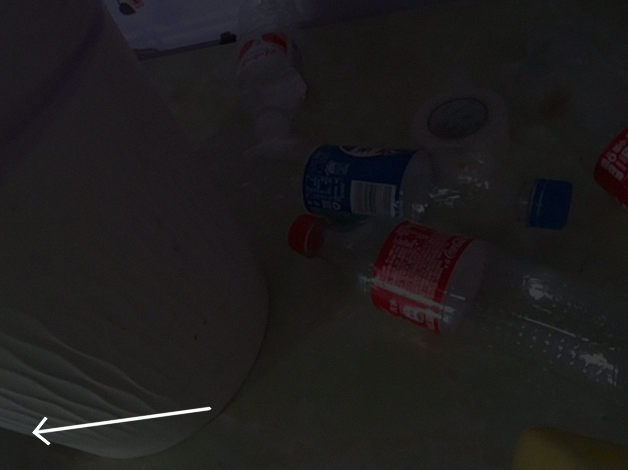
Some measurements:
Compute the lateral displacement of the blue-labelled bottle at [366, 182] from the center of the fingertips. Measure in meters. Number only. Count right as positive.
0.083

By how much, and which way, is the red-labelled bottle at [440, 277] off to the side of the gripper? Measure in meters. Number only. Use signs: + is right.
0.111

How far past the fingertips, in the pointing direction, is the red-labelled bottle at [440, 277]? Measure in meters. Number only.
0.194

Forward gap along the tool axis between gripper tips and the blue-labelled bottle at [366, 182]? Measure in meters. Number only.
0.279

